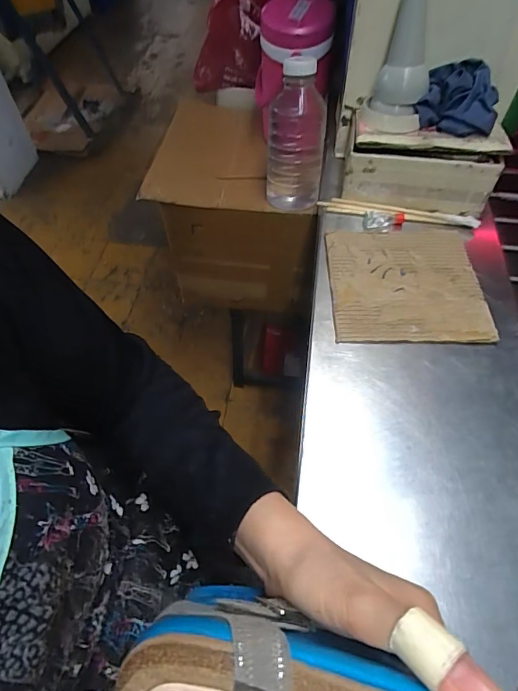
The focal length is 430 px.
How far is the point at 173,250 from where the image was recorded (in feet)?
2.789

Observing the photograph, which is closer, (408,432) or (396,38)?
(408,432)

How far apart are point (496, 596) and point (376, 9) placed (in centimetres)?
72.1

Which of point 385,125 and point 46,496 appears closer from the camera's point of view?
point 46,496

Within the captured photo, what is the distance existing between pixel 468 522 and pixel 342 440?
0.402 ft

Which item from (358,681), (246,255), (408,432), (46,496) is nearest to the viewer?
(358,681)

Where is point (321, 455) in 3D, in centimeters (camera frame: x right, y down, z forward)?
(5.9, 10.4, 41.4)

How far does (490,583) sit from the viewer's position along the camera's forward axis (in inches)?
13.89

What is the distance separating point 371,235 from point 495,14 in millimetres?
301

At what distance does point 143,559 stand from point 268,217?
580mm

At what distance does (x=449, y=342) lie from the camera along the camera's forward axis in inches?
19.06

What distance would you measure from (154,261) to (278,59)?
44.38 inches

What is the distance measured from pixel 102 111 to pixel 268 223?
6.972 ft

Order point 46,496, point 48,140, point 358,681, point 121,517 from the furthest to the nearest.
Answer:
point 48,140 → point 121,517 → point 46,496 → point 358,681

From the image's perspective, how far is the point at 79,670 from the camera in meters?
0.267

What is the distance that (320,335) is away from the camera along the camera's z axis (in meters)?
0.493

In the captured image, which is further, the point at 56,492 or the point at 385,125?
the point at 385,125

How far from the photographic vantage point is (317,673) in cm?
18.2

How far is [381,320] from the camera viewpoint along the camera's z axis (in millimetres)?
495

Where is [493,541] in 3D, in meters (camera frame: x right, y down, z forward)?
(0.195, 0.163, 0.372)

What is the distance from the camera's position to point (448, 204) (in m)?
0.596

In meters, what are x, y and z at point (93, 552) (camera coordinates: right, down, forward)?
(-0.093, 0.116, 0.243)

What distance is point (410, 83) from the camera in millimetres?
542
